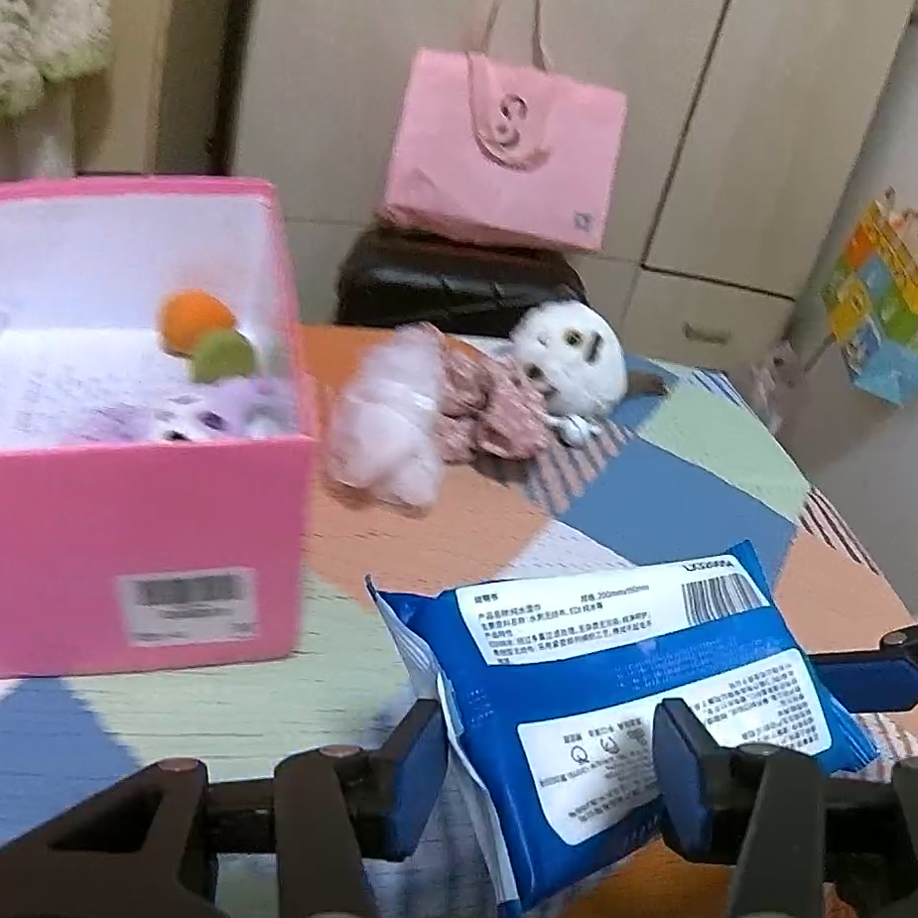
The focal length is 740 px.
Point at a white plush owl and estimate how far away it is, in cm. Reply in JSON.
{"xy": [574, 355], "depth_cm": 43.6}
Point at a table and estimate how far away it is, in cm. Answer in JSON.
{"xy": [688, 450], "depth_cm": 49.2}
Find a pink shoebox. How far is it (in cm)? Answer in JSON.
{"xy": [43, 539], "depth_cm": 19.8}
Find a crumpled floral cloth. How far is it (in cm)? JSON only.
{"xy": [489, 405], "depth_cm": 40.5}
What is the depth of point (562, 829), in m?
0.14
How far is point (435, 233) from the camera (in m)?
0.99
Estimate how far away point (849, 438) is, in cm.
117.8
